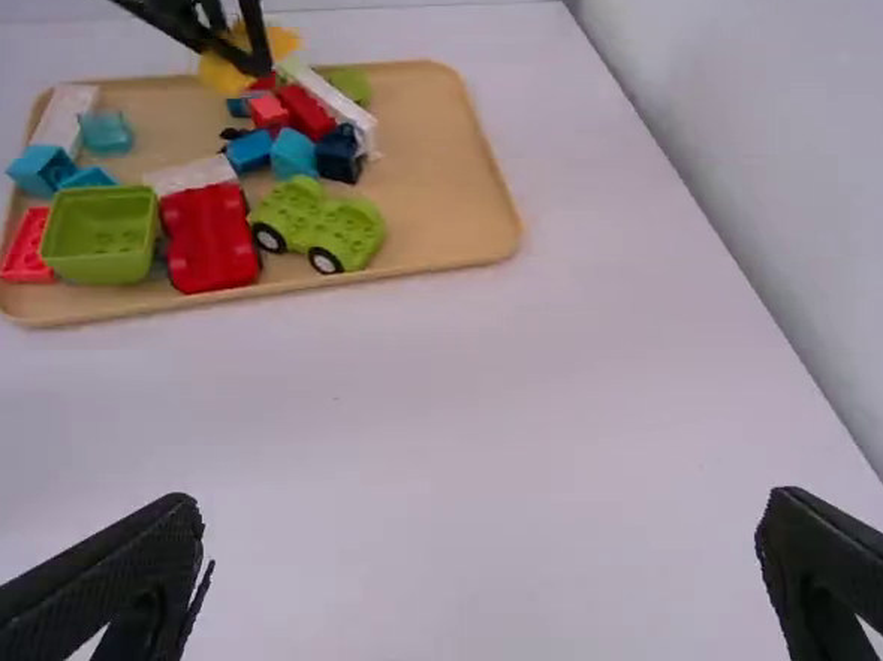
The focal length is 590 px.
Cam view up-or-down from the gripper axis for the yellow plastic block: up
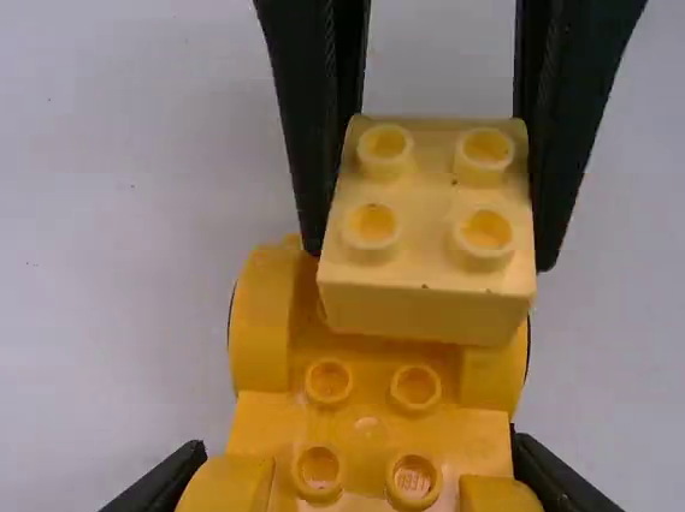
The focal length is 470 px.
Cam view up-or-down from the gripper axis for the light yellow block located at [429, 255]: up
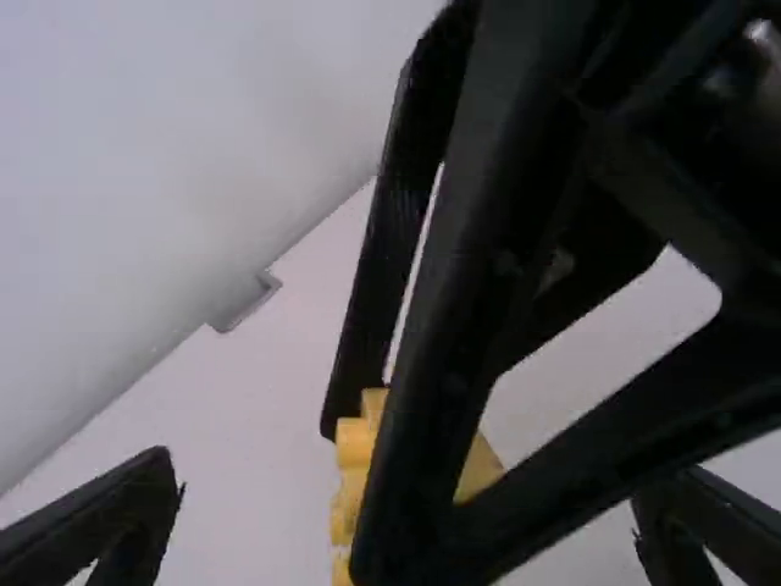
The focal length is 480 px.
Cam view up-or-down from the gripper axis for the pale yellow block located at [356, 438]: up
